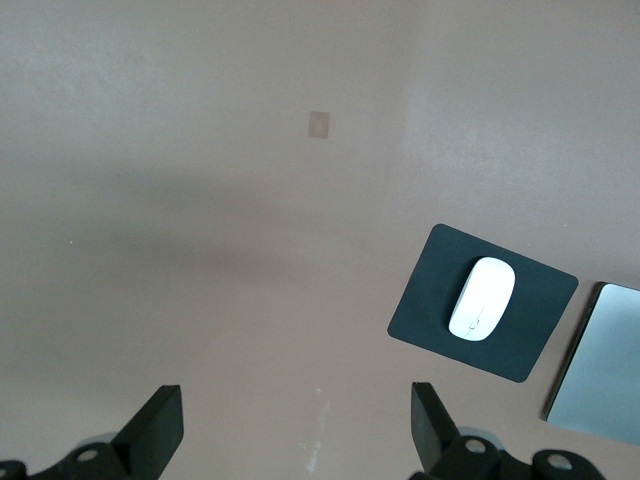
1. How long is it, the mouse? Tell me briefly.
Along its longest axis, the mouse measures 10.9 cm.
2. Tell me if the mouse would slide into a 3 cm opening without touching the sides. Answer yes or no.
No.
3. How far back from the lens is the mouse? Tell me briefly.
Looking through the camera, the mouse is about 47.5 cm away.
